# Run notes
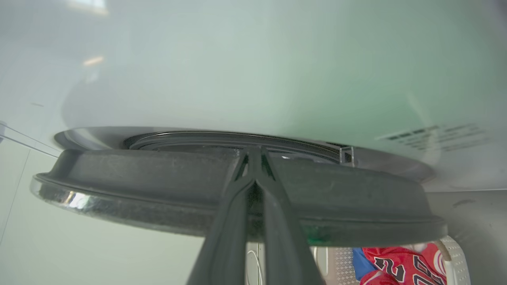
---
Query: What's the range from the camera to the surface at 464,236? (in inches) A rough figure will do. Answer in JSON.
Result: {"value_in": 15}
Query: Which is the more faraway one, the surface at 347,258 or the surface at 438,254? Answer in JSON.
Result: {"value": "surface at 347,258"}
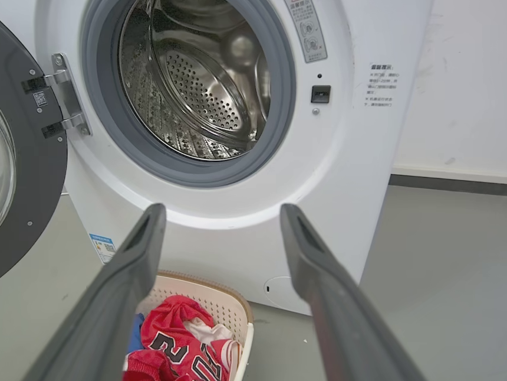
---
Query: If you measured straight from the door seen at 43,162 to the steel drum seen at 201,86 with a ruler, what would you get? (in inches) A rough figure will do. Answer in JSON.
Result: {"value_in": 18}
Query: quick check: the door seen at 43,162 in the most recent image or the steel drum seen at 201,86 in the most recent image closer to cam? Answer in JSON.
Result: {"value": "door"}
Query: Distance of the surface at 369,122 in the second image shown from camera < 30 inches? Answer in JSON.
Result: {"value": true}
